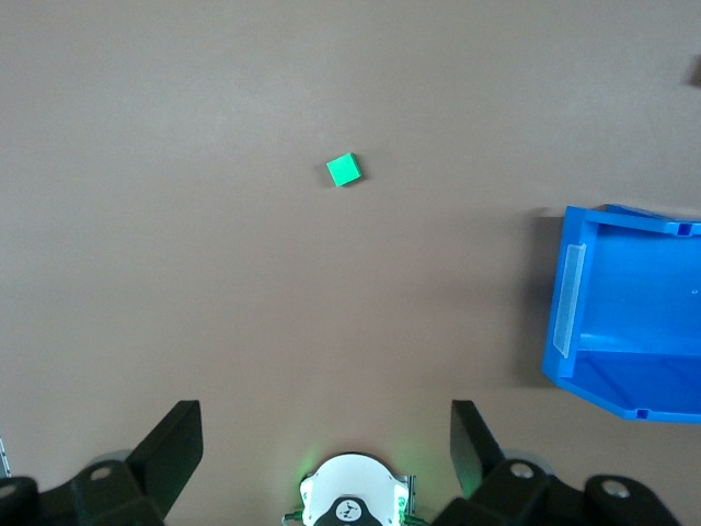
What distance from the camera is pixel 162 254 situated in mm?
659

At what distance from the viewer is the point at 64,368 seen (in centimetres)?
72.7

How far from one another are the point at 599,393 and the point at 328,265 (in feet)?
1.329

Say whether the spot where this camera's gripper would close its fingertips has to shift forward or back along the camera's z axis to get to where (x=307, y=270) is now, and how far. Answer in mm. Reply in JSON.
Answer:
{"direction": "forward", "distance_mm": 483}

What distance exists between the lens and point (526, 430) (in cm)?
68.7

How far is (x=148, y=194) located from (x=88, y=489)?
24.13 inches

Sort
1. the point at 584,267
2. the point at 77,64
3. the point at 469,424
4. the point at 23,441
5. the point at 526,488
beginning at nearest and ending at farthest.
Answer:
the point at 526,488, the point at 469,424, the point at 584,267, the point at 77,64, the point at 23,441

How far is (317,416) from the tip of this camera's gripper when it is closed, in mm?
581

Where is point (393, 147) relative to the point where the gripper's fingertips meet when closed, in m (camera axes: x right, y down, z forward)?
(0.067, -0.230, 0.428)

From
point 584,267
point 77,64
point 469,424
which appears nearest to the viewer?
point 469,424

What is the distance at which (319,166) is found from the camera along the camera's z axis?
1.990 feet

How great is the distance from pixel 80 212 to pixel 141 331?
21.0 centimetres

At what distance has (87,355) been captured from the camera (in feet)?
2.352

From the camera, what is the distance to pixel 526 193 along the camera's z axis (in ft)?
1.946

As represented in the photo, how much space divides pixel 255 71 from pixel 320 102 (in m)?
0.098

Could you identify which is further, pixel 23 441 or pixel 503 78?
pixel 23 441

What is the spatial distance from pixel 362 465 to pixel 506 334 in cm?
32.6

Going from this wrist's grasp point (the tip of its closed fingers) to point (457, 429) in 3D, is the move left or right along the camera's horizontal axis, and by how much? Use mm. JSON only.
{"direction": "right", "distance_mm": 46}

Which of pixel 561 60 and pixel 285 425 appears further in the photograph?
pixel 285 425

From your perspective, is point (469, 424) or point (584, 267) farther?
point (584, 267)

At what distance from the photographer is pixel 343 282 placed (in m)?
0.647

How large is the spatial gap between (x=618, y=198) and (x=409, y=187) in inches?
11.41

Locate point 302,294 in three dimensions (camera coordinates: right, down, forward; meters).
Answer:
(-0.078, 0.041, 0.657)

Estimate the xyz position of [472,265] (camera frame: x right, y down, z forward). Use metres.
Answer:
(0.176, -0.003, 0.625)

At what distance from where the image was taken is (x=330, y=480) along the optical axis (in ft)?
2.346

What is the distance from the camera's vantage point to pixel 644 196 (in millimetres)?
581

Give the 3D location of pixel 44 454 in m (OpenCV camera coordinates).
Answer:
(-0.570, 0.344, 0.777)
